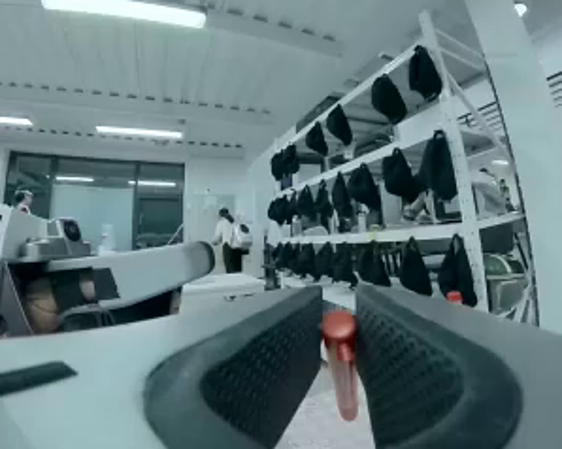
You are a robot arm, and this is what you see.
Operator: Tell me which of point (x=538, y=133) and point (x=189, y=176) is more distant from the lens.
Robot: Of point (x=538, y=133) and point (x=189, y=176), the one sitting further away is point (x=189, y=176).
Operator: Give the 3D distance separating point (x=138, y=138) and point (x=159, y=19). A rough figure will do.
Robot: The estimated distance from point (x=159, y=19) to point (x=138, y=138) is 4.1 meters.
Operator: Length of the straight line joining point (x=479, y=187) and point (x=312, y=6)? A rough figure will do.
Robot: The vector from point (x=479, y=187) to point (x=312, y=6) has a length of 2.0 meters.
Operator: I want the one farther from the camera, point (x=138, y=138) or point (x=479, y=187).
Robot: In this photo, of point (x=138, y=138) and point (x=479, y=187), the more distant one is point (x=138, y=138).
Operator: Point (x=159, y=19) or point (x=312, y=6), which one's closer?
Robot: Between point (x=312, y=6) and point (x=159, y=19), the one closer to the camera is point (x=159, y=19).
Operator: Find the depth of point (x=528, y=212). A rough figure will do.
Robot: The depth of point (x=528, y=212) is 1.0 meters.
Operator: Roughly how far is point (x=538, y=133) from point (x=189, y=176) in the actual scene? A rough figure will do.
Robot: A straight line from point (x=538, y=133) to point (x=189, y=176) would be 5.5 meters long.
